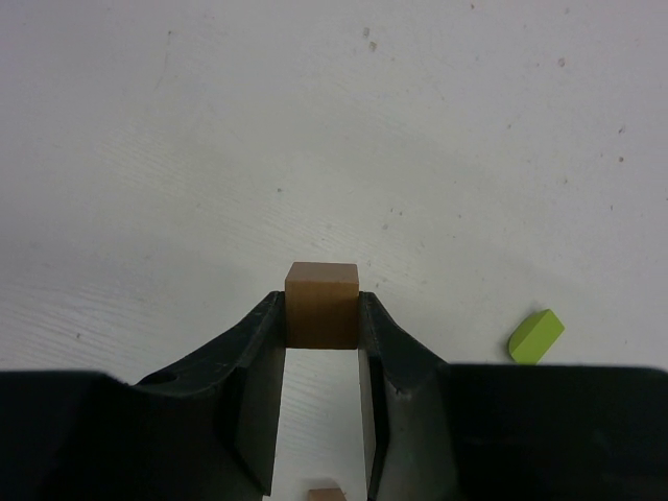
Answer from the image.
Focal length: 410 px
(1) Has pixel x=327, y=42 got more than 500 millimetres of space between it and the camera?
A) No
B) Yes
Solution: A
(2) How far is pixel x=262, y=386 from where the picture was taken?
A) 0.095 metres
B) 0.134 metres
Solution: A
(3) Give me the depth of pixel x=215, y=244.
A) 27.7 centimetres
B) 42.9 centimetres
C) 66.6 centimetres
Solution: A
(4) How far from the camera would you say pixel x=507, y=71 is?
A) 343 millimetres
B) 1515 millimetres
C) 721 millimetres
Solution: A
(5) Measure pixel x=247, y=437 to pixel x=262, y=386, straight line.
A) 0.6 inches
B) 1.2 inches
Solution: A
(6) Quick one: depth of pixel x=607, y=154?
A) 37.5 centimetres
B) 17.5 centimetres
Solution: A
